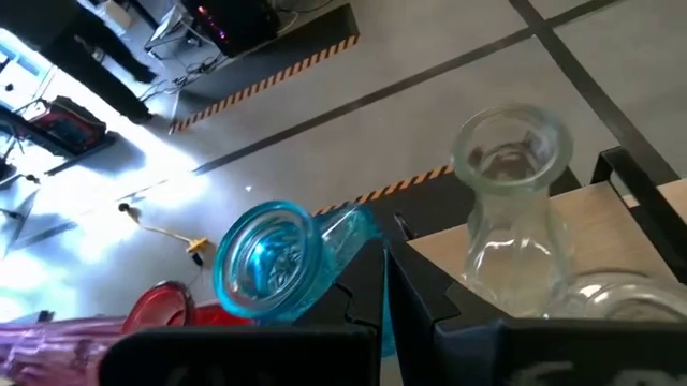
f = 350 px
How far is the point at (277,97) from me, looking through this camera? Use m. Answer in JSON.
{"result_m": 2.18}
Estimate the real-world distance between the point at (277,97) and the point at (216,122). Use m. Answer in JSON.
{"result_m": 0.47}
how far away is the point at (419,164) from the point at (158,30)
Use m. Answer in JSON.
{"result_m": 2.85}
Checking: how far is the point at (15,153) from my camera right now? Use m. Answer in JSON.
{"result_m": 3.13}
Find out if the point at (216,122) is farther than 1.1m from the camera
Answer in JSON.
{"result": true}
